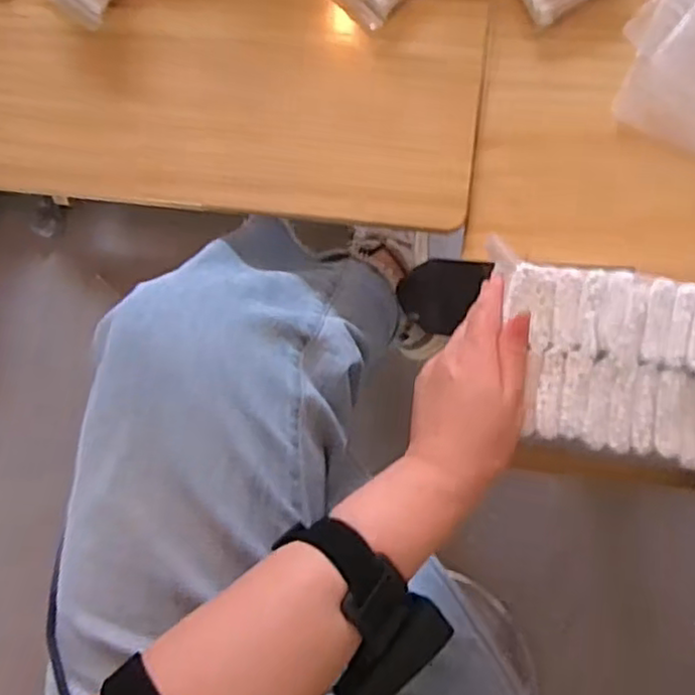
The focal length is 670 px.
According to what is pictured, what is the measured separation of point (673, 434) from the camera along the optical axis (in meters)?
0.414

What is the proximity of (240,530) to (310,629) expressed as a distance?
99 mm

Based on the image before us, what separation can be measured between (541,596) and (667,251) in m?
0.706

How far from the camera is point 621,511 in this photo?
3.234 feet

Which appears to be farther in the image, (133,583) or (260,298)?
(260,298)

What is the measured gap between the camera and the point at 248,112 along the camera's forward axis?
55.9 cm

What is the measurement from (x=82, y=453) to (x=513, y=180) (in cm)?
36.5

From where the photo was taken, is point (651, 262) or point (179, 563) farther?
point (651, 262)

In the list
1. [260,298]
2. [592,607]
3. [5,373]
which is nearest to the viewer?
[260,298]

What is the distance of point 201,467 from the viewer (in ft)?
1.365

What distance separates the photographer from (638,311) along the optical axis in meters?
0.420

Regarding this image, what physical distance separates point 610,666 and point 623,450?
0.712 metres

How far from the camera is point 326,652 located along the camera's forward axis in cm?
34.5

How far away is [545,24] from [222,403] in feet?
1.253

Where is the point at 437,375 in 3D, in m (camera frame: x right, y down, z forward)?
(0.057, 0.017, 0.423)

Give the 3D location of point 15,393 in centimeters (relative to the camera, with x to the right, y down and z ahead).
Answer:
(-59.9, 7.8, 129.5)

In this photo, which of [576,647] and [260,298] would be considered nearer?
[260,298]

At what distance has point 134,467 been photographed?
1.358 ft

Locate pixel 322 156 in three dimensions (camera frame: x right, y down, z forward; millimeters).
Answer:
(-20, -157, 542)

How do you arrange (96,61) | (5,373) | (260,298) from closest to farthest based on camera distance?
(260,298) → (96,61) → (5,373)

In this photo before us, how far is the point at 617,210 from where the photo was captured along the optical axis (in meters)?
0.506

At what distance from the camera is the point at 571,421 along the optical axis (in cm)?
42.3

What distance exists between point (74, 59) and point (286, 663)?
50.2cm
